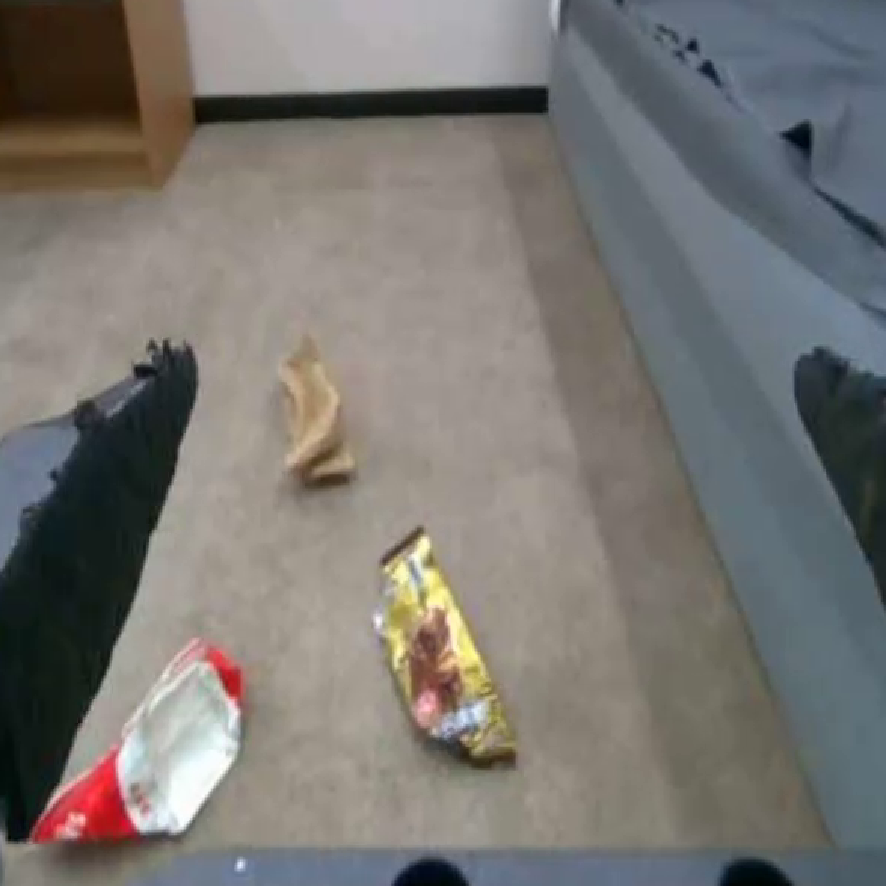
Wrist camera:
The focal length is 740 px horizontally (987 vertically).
the yellow-red snack wrapper at 432,649 physical width ... 0.07 m
width of the red-white wrapper at 150,785 ... 0.08 m
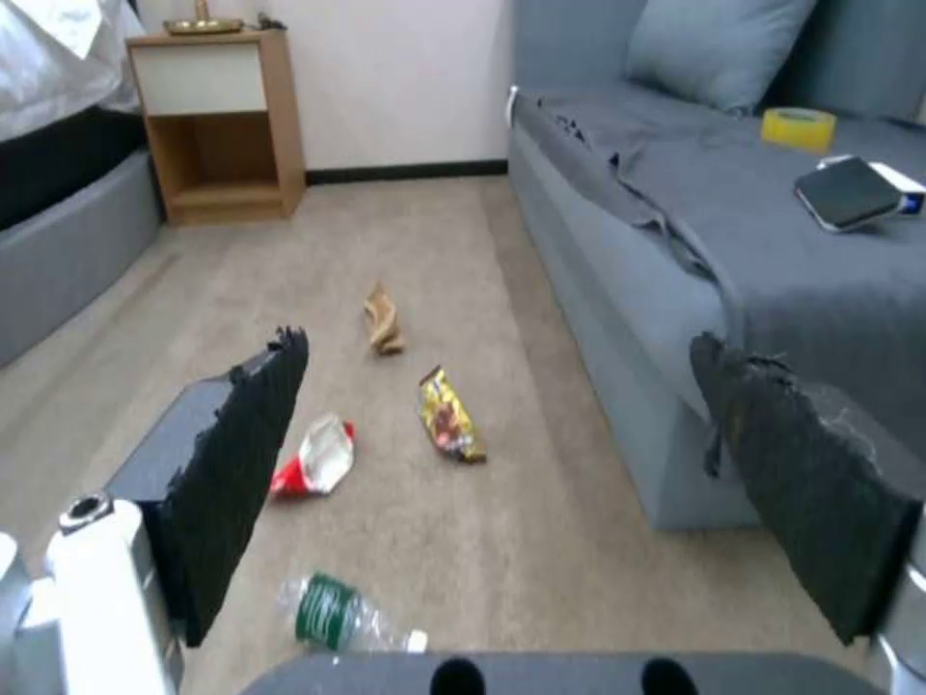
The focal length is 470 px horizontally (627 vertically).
the green label at 326,599 physical width ... 0.05 m
